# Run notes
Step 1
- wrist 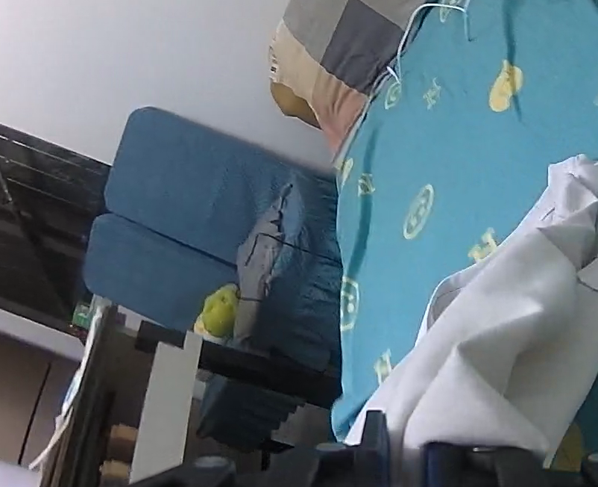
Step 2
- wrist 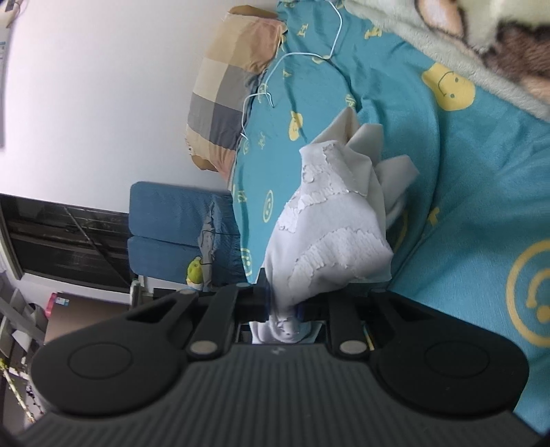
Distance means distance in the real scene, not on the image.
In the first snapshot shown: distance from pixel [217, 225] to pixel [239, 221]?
0.07 m.
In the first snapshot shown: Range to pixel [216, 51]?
1.47 m.
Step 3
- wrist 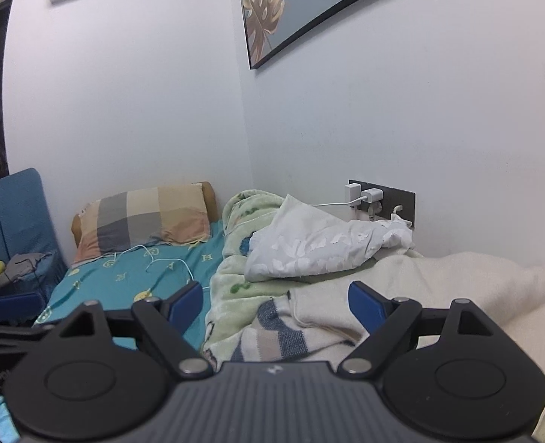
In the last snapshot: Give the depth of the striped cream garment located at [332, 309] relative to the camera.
0.33 m.
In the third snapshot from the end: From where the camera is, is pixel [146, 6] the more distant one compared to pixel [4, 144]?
No.
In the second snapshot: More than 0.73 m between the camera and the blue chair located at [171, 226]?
Yes.
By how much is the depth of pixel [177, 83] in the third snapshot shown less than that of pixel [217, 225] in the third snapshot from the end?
0.31 m.
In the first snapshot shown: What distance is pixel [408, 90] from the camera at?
0.94 m.
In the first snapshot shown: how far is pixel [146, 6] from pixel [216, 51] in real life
0.24 m.
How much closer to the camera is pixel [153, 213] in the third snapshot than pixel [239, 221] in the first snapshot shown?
0.41 m.
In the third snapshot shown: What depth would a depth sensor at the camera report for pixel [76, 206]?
1.35 m.
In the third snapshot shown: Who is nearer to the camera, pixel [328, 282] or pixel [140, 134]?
Pixel [328, 282].
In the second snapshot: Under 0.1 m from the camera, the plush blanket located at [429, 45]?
No.
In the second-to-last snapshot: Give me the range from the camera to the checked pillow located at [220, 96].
0.97 m.
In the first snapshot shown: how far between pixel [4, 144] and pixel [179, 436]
1.33 m.
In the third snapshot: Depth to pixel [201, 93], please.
1.47 m.
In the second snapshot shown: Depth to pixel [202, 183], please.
1.49 m.
